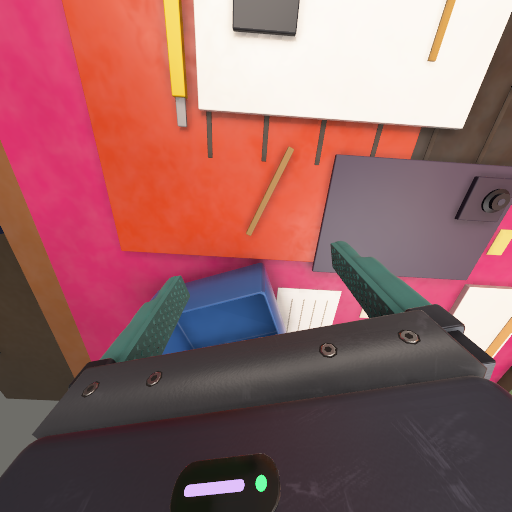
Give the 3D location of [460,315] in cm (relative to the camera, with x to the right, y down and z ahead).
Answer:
(52.5, 15.3, 52.3)

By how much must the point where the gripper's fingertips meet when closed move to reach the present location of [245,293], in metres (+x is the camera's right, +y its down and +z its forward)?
(-0.019, 0.058, 0.222)

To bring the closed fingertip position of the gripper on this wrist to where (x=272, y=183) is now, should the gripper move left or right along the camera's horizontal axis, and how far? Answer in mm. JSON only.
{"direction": "right", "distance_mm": 31}

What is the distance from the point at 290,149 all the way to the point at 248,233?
0.17m

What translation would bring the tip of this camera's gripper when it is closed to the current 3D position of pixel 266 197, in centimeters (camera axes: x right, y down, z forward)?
(2.0, -12.4, 24.0)

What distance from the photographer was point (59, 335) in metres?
0.58

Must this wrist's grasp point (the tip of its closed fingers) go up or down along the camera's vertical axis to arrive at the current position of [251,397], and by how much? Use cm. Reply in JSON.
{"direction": "down", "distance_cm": 2.2}

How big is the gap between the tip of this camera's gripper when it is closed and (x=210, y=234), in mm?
304

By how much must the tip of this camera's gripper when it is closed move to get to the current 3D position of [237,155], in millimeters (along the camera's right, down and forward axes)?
(-34, -194, 218)

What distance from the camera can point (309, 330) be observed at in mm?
62

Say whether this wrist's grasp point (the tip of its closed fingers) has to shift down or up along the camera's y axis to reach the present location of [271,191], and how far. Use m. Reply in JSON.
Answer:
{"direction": "up", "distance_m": 0.134}

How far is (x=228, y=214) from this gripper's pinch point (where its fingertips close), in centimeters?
28.7

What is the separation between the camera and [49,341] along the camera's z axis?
1.67 meters

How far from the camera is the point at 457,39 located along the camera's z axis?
0.29 m

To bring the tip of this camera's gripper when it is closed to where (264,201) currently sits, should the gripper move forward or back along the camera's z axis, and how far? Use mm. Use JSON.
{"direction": "forward", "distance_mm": 243}

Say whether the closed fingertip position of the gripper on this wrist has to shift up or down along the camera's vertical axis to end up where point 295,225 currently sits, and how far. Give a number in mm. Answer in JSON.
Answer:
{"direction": "up", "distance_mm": 75}

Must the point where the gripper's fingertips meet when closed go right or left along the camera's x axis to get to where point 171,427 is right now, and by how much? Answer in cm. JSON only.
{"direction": "left", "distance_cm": 1.9}

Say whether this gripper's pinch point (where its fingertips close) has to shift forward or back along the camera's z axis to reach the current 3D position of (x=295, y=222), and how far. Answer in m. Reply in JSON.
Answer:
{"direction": "forward", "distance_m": 0.270}
